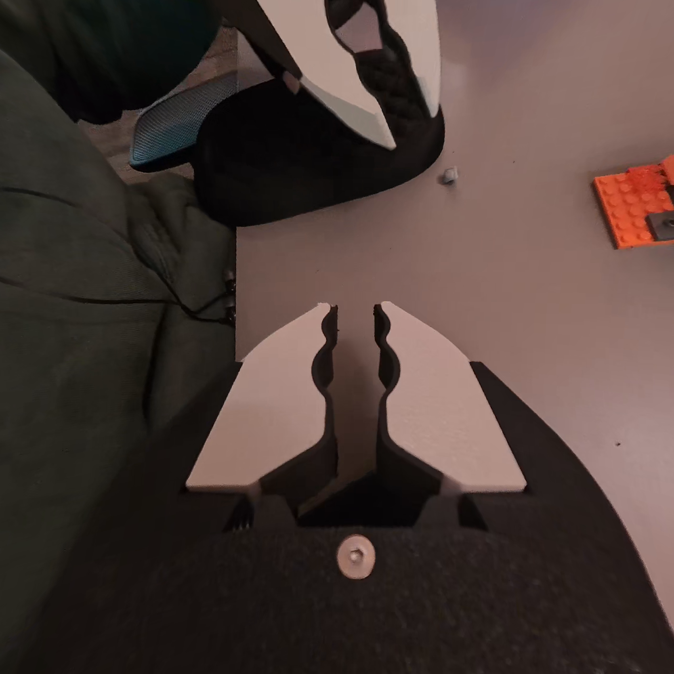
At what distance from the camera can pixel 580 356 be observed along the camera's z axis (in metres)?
0.155

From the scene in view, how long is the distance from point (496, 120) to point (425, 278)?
0.131 meters

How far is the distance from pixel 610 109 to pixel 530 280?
137 mm

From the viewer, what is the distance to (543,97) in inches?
8.33

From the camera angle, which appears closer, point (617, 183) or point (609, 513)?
point (609, 513)

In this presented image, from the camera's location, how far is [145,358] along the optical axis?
0.552 feet

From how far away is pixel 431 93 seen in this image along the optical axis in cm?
15.5

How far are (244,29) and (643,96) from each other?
244 mm

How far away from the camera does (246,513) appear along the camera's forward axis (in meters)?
0.065

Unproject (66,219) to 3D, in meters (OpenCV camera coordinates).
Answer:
(-0.136, -0.059, 0.172)

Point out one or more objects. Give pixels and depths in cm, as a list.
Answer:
- dark green cloth [52,276]: 16.0 cm
- black cushion [295,175]: 21.6 cm

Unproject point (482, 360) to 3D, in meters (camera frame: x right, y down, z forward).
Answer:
(0.077, 0.013, 0.166)

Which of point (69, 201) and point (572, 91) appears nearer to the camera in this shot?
point (69, 201)

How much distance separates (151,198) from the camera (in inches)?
8.73

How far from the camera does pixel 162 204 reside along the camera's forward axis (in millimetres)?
219

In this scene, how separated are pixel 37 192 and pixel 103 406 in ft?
0.377

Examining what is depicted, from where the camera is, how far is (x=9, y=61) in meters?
0.188

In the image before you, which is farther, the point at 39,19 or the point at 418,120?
the point at 39,19
